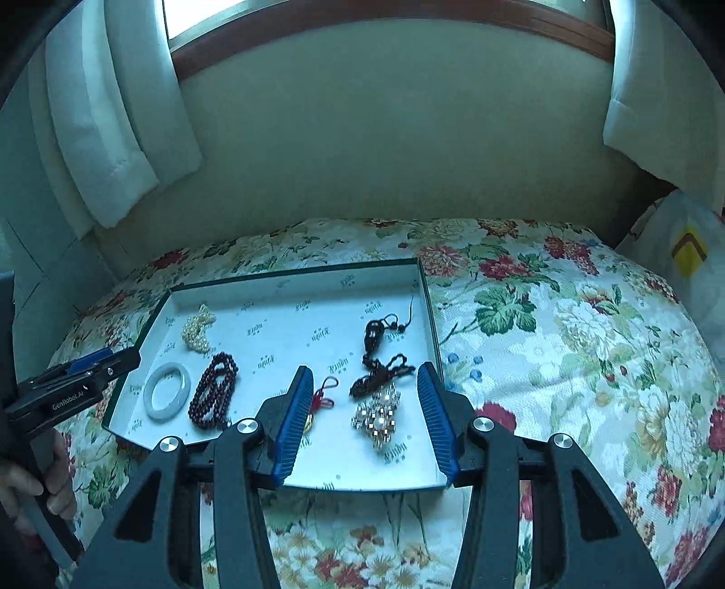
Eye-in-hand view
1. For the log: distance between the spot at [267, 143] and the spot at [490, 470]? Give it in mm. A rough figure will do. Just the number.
517
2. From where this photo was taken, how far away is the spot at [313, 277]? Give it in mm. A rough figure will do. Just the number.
294
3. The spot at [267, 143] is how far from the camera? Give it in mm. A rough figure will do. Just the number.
406
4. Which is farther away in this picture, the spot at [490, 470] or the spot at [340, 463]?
spot at [340, 463]
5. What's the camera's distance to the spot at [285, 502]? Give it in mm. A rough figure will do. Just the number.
159
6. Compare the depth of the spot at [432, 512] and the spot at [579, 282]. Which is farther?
spot at [579, 282]
